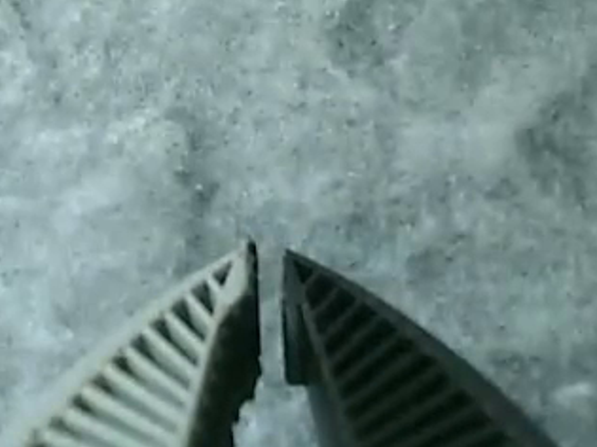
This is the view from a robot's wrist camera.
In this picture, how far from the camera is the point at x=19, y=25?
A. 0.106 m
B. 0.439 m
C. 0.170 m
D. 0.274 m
C. 0.170 m
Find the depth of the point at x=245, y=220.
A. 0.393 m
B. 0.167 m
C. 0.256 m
B. 0.167 m
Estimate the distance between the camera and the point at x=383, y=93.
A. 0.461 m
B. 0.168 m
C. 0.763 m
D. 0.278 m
B. 0.168 m
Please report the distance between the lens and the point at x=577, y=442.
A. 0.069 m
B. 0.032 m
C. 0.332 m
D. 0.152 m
D. 0.152 m
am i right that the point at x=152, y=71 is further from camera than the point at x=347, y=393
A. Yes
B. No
A. Yes
